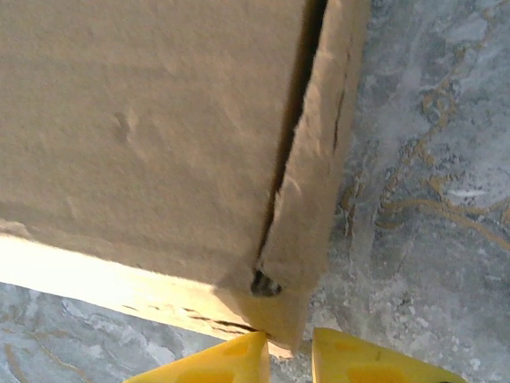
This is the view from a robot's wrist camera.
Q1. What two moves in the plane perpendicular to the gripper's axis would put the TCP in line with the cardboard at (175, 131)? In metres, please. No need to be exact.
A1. Left by 0.02 meters; up by 0.06 meters.

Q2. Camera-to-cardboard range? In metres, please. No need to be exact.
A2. 0.07 meters.

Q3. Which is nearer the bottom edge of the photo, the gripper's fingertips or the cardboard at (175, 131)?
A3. The gripper's fingertips.

